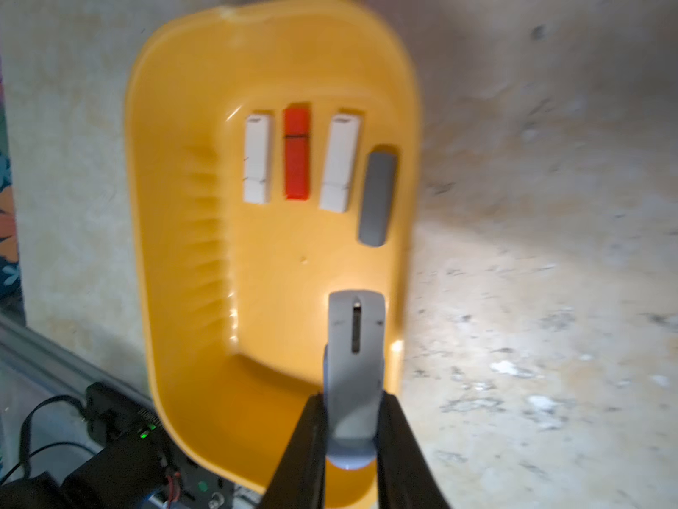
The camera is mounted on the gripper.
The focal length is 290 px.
Prompt: Range to the spot at (547, 419)?
A. 118 mm
B. 175 mm
Response: B

Prompt: Depth of the spot at (196, 197) from the viewer?
A. 190 mm
B. 417 mm
Response: A

Prompt: Find which of the grey usb flash drive seen at (355, 348) and the spot at (259, 245) lies farther from the camera.
A. the grey usb flash drive seen at (355, 348)
B. the spot at (259, 245)
Response: B

Prompt: What's the distance to the spot at (448, 218) from the camera position?
A. 171 mm
B. 97 mm
C. 31 mm
D. 55 mm
Response: A

Prompt: How far is the spot at (507, 420) from me, looking through this camera?
A. 346 mm
B. 183 mm
Response: B

Prompt: Tell me the distance from the camera to the spot at (462, 206).
A. 267 mm
B. 168 mm
Response: B

Prompt: What is the distance between the camera and the spot at (370, 90)?
A. 168 mm
B. 30 mm
C. 53 mm
D. 94 mm
Response: A

Prompt: Work out how far the spot at (196, 197) is from the grey usb flash drive seen at (355, 348).
A. 159 mm
B. 95 mm
Response: A

